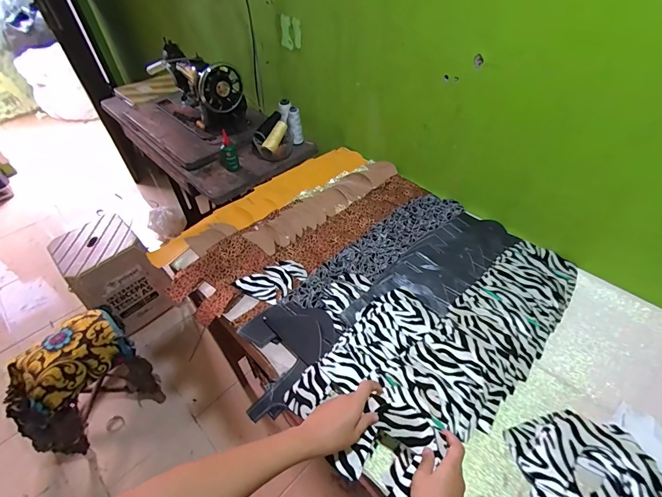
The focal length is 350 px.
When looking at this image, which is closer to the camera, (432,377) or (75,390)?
(432,377)

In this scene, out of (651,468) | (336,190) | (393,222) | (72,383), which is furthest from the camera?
(72,383)

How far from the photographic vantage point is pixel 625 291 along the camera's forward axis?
697 millimetres

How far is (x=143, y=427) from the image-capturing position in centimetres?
131.4

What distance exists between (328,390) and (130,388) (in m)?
1.052

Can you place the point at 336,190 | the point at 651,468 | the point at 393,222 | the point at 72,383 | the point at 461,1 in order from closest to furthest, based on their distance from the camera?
1. the point at 651,468
2. the point at 461,1
3. the point at 393,222
4. the point at 336,190
5. the point at 72,383

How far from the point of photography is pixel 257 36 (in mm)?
1143

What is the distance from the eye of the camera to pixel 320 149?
1205 millimetres

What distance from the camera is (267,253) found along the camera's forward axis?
2.625 feet

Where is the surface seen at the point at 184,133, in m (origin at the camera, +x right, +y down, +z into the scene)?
(-0.499, -0.390, 1.183)

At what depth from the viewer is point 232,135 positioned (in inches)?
47.13

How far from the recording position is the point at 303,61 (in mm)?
1081

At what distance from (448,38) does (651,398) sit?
0.739 metres

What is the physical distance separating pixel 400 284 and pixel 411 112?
43.7cm

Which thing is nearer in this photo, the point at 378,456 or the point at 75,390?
the point at 378,456

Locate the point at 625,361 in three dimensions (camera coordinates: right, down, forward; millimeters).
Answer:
(513, 197, 604)

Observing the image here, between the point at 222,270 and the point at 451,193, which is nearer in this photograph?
the point at 222,270

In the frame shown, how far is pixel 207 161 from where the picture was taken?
1.084m

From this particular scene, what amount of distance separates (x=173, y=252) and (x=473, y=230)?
27.80 inches

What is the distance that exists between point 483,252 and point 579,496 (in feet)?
1.439

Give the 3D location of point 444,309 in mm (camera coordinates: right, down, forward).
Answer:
(218, 116, 665)

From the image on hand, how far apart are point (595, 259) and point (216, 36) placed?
1.390 metres

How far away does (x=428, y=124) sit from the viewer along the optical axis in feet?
2.750
